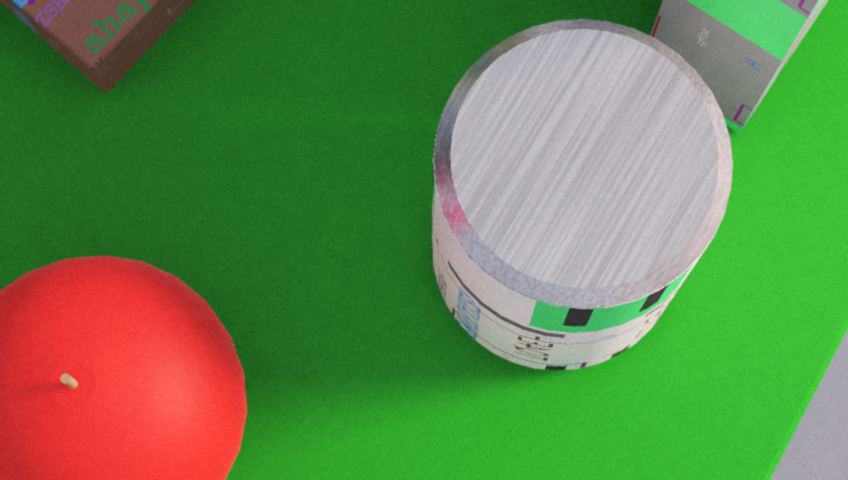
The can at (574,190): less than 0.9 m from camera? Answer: Yes.
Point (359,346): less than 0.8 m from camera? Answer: Yes.
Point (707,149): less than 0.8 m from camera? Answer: Yes.
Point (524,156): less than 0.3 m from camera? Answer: No.
